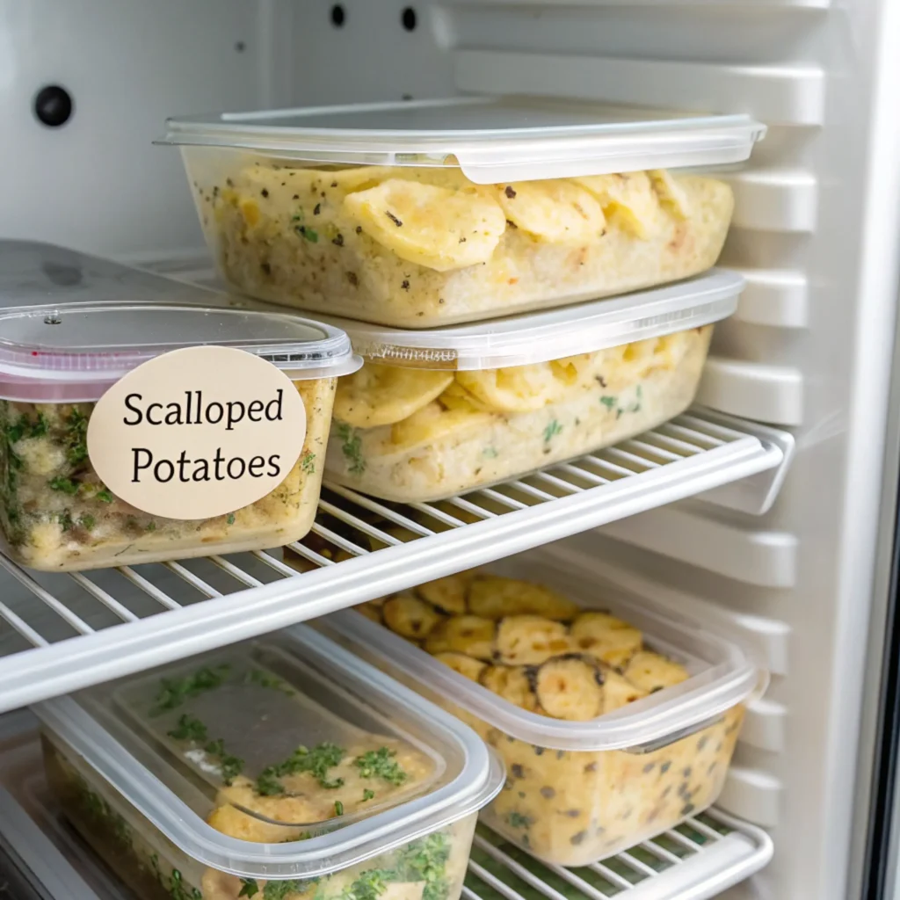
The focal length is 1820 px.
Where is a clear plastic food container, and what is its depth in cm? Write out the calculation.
Location: (456, 205)
Edge pixels: (199, 210), (731, 200)
Size in the image = √((731 − 199)² + (210 − 200)²) = 532 px
Actual size ≈ 19.3 cm
Depth = focal length × actual size ÷ size in the image = 1820 × 19.3 ÷ 532 = 66.0 cm
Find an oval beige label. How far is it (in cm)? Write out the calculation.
Location: (197, 433)
Edge pixels: (89, 453), (305, 411)
Size in the image = √((305 − 89)² + (453 − 411)²) = 220 px
Actual size ≈ 7.1 cm
Depth = focal length × actual size ÷ size in the image = 1820 × 7.1 ÷ 220 = 58.7 cm
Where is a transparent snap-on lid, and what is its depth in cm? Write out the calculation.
Location: (482, 138)
Edge pixels: (166, 128), (756, 138)
Size in the image = √((756 − 166)² + (138 − 128)²) = 590 px
Actual size ≈ 21.6 cm
Depth = focal length × actual size ÷ size in the image = 1820 × 21.6 ÷ 590 = 66.6 cm
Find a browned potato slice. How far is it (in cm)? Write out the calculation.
Location: (517, 599)
Edge pixels: (469, 593), (577, 607)
Size in the image = √((577 − 469)² + (607 − 593)²) = 109 px
Actual size ≈ 4.9 cm
Depth = focal length × actual size ÷ size in the image = 1820 × 4.9 ÷ 109 = 81.8 cm
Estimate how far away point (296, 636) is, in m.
0.78
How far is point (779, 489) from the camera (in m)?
0.75
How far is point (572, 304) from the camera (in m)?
0.70
